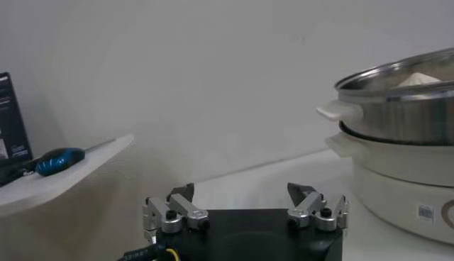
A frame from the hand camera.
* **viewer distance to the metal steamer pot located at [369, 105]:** 30.5 centimeters
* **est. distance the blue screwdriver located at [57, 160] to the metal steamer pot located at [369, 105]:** 51.4 centimeters
